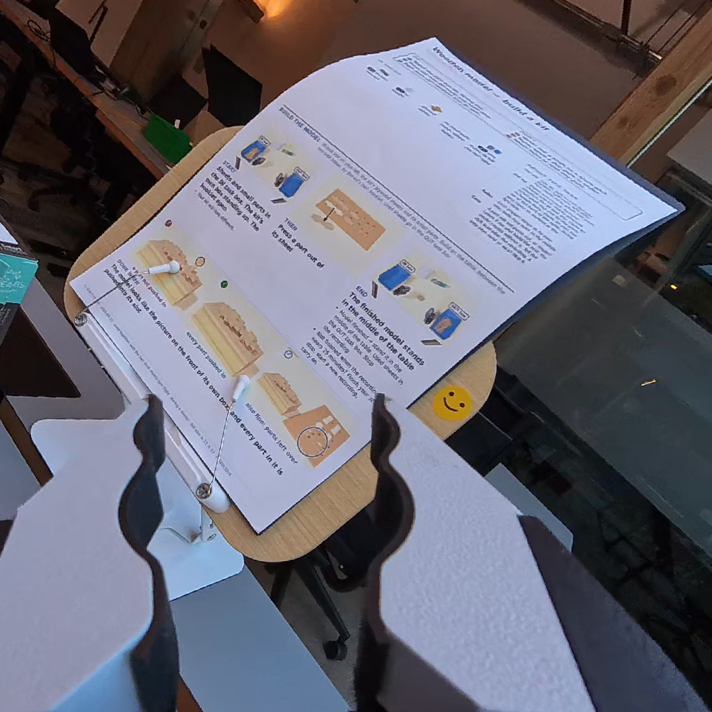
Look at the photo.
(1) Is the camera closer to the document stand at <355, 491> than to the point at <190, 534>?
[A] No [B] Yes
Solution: [B] Yes
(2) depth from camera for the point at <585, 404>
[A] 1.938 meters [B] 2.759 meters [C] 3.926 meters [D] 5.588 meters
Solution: [C] 3.926 meters
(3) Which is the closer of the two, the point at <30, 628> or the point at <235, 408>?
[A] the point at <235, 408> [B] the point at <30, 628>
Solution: [B] the point at <30, 628>
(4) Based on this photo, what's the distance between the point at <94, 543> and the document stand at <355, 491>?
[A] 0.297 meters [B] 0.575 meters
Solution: [A] 0.297 meters
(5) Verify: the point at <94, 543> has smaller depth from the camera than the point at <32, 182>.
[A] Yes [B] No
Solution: [A] Yes
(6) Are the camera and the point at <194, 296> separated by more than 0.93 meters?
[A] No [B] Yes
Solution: [A] No
